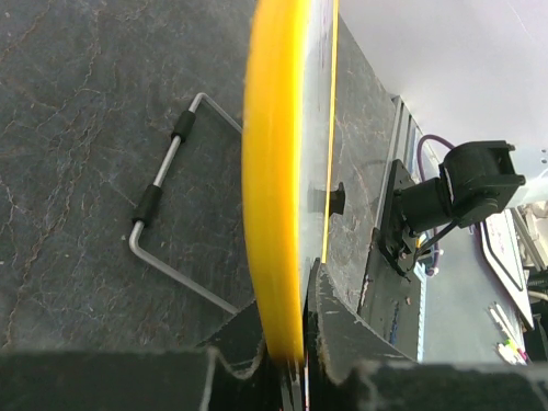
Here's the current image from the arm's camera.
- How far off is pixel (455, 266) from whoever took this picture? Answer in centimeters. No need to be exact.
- It's about 71 centimeters away.
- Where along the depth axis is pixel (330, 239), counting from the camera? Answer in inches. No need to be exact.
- Its depth is about 17 inches.
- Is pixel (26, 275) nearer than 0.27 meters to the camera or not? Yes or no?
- yes
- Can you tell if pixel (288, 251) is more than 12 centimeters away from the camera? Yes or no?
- no
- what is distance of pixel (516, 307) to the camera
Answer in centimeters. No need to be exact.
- Around 94 centimeters.
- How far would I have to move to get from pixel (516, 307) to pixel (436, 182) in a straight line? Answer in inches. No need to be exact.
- It comes to 23 inches.
